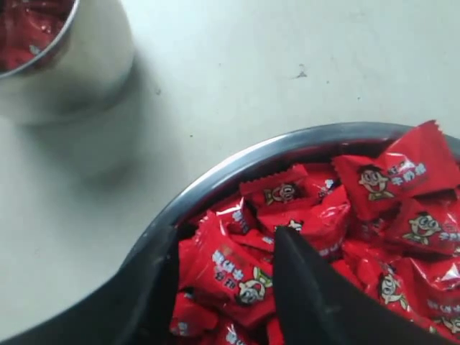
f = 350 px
<question>Which way must you shift to be aligned with the steel bowl at (79, 73): left or right? Tell me briefly.</question>
<answer>Going by the photo, left.</answer>
<question>does the red candy at (417, 165) fall within 2 in of gripper tips</question>
<answer>No.</answer>
<question>Work out how far the steel bowl at (79, 73) is from the camera's viewpoint. Round it. Tell me briefly.</question>
<answer>Around 5 in.</answer>
